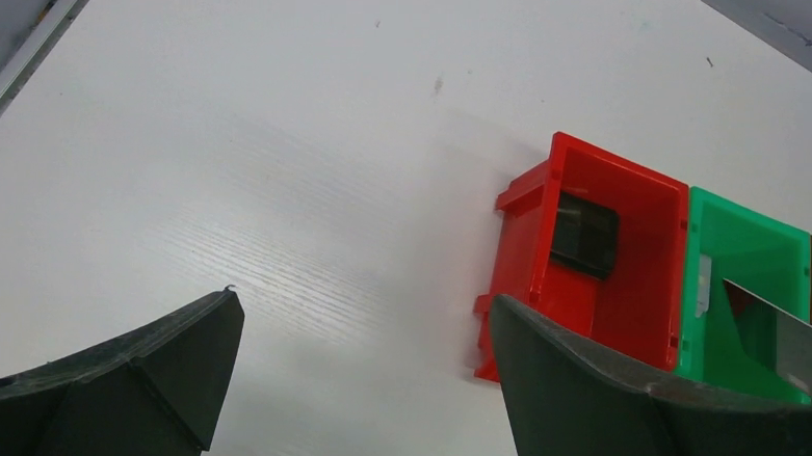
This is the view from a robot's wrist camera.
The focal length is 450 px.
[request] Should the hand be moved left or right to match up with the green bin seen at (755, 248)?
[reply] right
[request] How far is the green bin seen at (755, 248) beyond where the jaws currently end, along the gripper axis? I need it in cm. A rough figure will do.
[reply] 17
